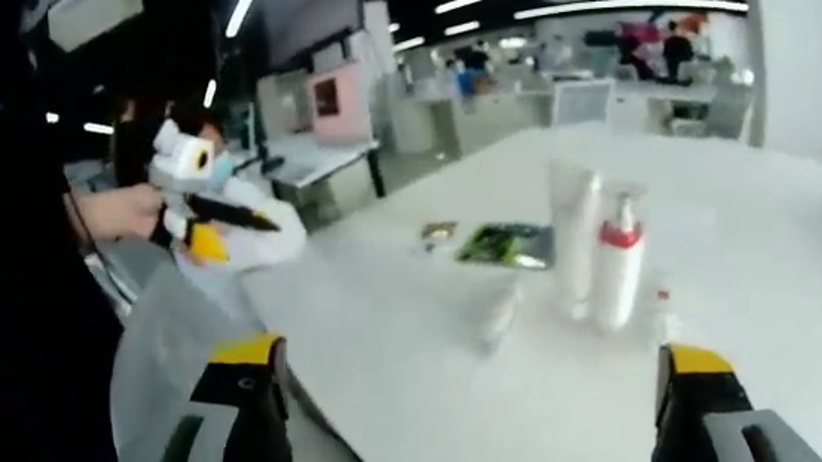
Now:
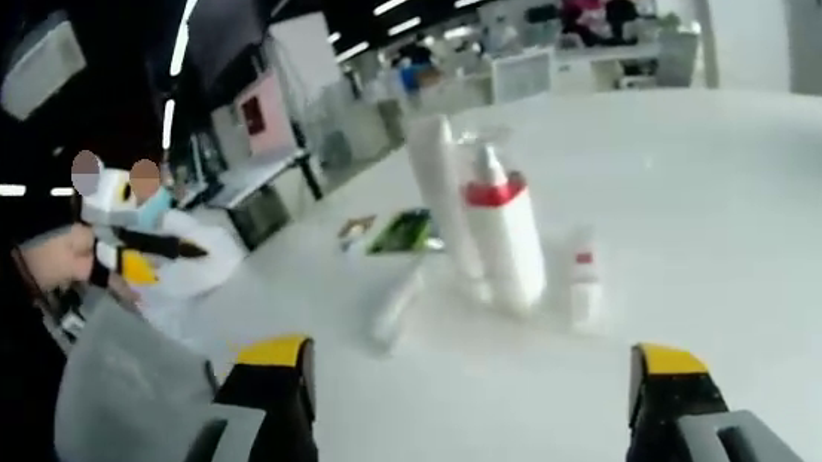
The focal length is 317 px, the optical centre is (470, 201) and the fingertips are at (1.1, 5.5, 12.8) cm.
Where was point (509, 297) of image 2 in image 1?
[604, 319]
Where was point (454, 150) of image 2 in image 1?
[599, 196]
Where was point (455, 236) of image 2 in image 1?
[570, 264]
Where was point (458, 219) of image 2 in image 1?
[582, 251]
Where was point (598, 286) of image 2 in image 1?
[671, 318]
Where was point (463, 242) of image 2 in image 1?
[577, 270]
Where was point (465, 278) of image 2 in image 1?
[570, 298]
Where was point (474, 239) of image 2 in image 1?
[591, 270]
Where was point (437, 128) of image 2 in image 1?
[589, 177]
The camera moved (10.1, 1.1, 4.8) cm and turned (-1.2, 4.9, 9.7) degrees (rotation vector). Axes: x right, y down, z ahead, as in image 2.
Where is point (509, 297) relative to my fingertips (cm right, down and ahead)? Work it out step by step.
Match in image 1: (604, 319)
Lens distortion: too large to triangulate
Depth by eye: about 26.4 cm
Right of the camera: about 3.3 cm
Down from the camera: about 8.4 cm
Offset = (right, down, depth) - fingertips = (3.3, 8.4, 26.4) - (1.1, 5.5, 12.8) = (2.2, 2.9, 13.6) cm
Would closing now pinch that exact spot? no
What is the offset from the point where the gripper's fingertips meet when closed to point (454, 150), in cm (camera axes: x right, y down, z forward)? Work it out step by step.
Match in image 1: (599, 196)
Lens distortion: too large to triangulate
Depth by eye: about 22.8 cm
Right of the camera = (x - centre x) * depth / focal length = (454 - 470) * 22.8 / 317 = -1.2 cm
Down from the camera = (y - centre y) * depth / focal length = (150 - 201) * 22.8 / 317 = -3.7 cm
Offset = (right, down, depth) - fingertips = (-1.2, -3.7, 22.8) - (1.1, 5.5, 12.8) = (-2.3, -9.2, 10.0) cm
Would closing now pinch that exact spot? no
